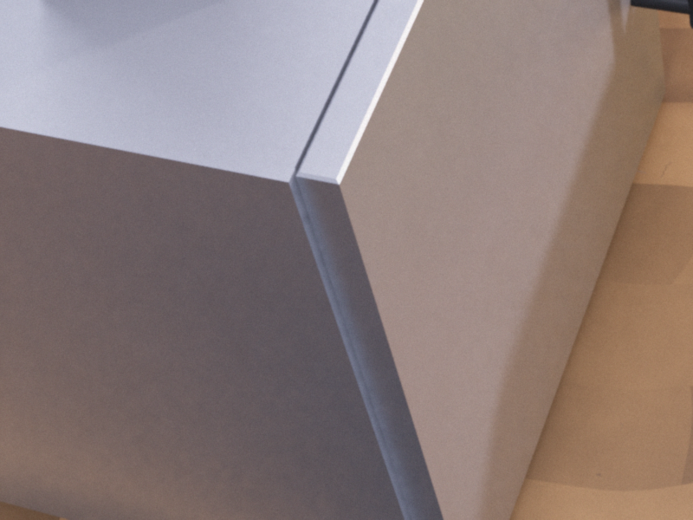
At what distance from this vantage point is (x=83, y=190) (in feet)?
2.12

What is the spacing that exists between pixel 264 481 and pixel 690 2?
0.27 meters

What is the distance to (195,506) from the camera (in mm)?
827

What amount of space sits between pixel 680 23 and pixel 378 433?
0.36m

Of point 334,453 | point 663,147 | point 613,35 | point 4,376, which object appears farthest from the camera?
point 663,147

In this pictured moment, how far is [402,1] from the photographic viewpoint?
2.073ft

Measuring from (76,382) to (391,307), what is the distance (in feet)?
0.54

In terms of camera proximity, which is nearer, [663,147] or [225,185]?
[225,185]

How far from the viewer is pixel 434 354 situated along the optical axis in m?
0.71

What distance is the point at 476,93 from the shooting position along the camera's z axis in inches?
27.48

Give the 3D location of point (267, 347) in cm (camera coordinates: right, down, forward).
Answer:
(-2.7, 3.0, 68.9)

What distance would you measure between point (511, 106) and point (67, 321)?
0.584 feet

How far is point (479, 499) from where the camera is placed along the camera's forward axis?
2.623 feet

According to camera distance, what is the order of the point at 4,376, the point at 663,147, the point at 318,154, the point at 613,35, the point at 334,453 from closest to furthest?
the point at 318,154
the point at 334,453
the point at 4,376
the point at 613,35
the point at 663,147

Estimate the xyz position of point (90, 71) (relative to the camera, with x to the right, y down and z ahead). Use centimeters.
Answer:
(-8.0, -5.9, 63.9)

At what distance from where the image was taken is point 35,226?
0.68 metres

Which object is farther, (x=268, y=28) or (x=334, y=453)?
(x=334, y=453)

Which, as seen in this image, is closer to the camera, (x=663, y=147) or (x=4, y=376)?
(x=4, y=376)

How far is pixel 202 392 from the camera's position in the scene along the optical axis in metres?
0.74

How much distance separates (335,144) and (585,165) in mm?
270

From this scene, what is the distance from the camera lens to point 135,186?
2.075 feet

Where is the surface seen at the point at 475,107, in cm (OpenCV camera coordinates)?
(4.4, -5.3, 70.0)

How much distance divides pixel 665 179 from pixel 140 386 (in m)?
0.30
